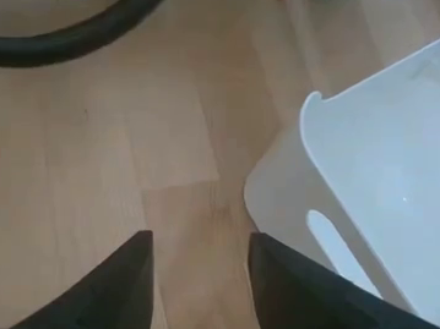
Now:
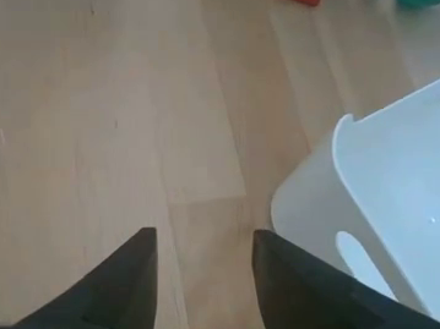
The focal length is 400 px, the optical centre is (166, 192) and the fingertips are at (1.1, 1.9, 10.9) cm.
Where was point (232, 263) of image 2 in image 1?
[207, 248]
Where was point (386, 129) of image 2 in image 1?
[356, 107]
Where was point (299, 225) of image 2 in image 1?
[272, 206]
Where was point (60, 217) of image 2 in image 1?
[29, 207]
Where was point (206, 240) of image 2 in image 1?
[181, 225]
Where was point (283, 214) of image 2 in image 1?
[255, 197]
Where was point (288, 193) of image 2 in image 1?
[261, 176]
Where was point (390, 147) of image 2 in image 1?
[360, 125]
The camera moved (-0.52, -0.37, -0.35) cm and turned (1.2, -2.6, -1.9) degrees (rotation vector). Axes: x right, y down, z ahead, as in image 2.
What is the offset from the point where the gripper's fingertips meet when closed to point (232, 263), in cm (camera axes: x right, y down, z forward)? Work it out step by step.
Match in image 1: (207, 248)
Lens distortion: small
Corrected for the turn = (207, 248) rotated by (-1.2, 2.6, 1.9) degrees = (224, 259)
Disparity in x = 224 − 232 = -8 px, too small to triangulate
Estimated depth ≈ 21.5 cm
Right of the camera = (x − centre x) × depth ÷ focal length = (232 − 166) × 21.5 ÷ 400 = 3.5 cm
Down from the camera = (y − centre y) × depth ÷ focal length = (263 − 192) × 21.5 ÷ 400 = 3.8 cm
Offset = (right, down, depth) − fingertips = (3.5, 3.8, 21.5) − (1.1, 1.9, 10.9) = (2.4, 1.9, 10.6) cm
Between the fingers? no
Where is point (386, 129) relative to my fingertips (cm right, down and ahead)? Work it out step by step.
Match in image 1: (356, 107)
Lens distortion: small
Corrected for the turn = (356, 107) rotated by (-1.2, 2.6, 1.9) degrees = (381, 121)
Disparity in y = 121 − 129 = -8 px, too small to triangulate
Estimated depth ≈ 24.8 cm
Right of the camera ≈ 13.8 cm
Down from the camera ≈ -4.0 cm
Offset = (right, down, depth) − fingertips = (13.8, -4.0, 24.8) − (1.1, 1.9, 10.9) = (12.7, -5.9, 13.9) cm
Between the fingers? no
